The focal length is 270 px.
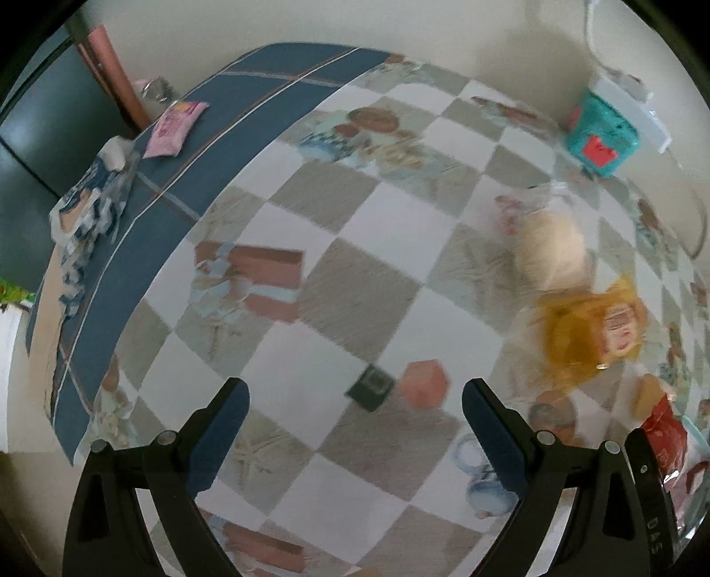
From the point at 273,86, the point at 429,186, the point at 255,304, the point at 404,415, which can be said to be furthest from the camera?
the point at 273,86

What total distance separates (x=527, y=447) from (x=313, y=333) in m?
0.130

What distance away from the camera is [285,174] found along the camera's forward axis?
0.201 metres

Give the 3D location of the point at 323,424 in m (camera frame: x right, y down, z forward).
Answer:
(-0.017, 0.070, 0.147)

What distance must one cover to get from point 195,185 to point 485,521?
35.7 cm

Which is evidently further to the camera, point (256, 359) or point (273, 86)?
point (273, 86)

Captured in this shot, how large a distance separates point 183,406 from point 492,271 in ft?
0.764

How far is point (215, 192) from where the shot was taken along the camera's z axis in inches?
7.91

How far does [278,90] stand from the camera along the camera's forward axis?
0.249 meters

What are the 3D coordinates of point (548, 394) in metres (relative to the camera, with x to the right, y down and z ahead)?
(0.133, 0.061, 0.144)

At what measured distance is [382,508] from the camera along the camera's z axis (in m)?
0.130

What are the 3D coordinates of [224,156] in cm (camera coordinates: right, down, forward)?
(-12.5, -14.4, 21.5)

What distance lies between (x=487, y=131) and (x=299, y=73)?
25.2 cm

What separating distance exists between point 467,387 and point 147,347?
214mm

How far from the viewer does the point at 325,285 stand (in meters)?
0.172

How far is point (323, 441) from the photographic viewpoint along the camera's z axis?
0.474ft

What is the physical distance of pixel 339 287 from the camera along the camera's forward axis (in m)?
0.171

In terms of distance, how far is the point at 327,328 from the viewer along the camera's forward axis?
0.164m

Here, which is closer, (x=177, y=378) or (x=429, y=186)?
(x=177, y=378)

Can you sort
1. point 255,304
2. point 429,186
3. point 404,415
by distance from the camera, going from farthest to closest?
point 429,186, point 255,304, point 404,415

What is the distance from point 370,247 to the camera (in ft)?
0.585

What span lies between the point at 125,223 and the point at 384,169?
0.262 meters
